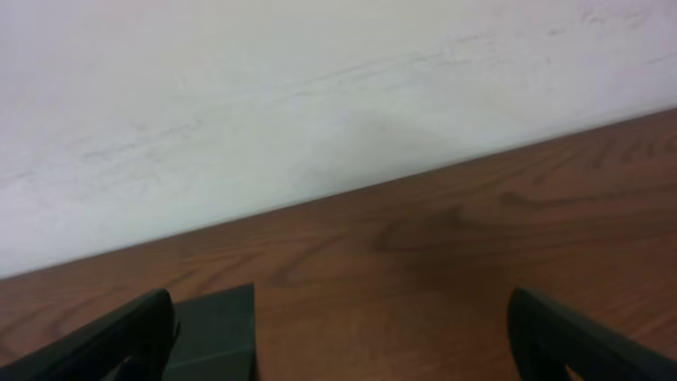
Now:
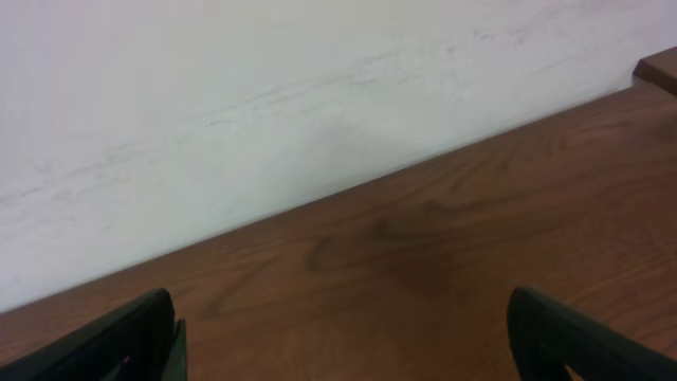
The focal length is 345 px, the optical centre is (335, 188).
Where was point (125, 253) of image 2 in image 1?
[198, 215]
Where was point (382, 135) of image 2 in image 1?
[462, 121]
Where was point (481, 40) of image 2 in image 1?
[588, 24]
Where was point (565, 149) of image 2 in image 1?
[671, 151]
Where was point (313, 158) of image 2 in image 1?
[389, 138]
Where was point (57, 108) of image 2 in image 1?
[160, 68]
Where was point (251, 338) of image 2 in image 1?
[317, 308]
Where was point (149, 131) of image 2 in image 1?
[238, 97]
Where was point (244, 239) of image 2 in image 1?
[313, 213]
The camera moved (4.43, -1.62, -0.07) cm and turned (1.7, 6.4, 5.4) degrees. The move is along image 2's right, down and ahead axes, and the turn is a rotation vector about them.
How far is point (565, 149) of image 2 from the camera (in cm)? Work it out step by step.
In image 1: (671, 151)
Lens distortion: small
Without the rotation = (671, 151) rotated by (-1.7, -6.4, -5.4) degrees = (598, 138)
Parallax in x = 598 − 565 = 33 px
Pixels from centre = 598 − 335 = 263 px
Depth = (focal length × move right − pixels from centre × move ahead) ÷ parallax = (345 × 4.43 − 263 × (-0.07)) ÷ 33 = (1528.35 − (-18.41)) ÷ 33 = 1546.76 ÷ 33 = 46.9 cm
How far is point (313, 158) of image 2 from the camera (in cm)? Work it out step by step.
In image 1: (389, 138)
Lens distortion: small
Without the rotation = (389, 138) rotated by (-1.7, -6.4, -5.4) degrees = (346, 146)
Parallax in x = 346 − 313 = 33 px
Pixels from centre = 346 − 335 = 11 px
Depth = (focal length × move right − pixels from centre × move ahead) ÷ parallax = (345 × 4.43 − 11 × (-0.07)) ÷ 33 = (1528.35 − (-0.77)) ÷ 33 = 1529.12 ÷ 33 = 46.3 cm
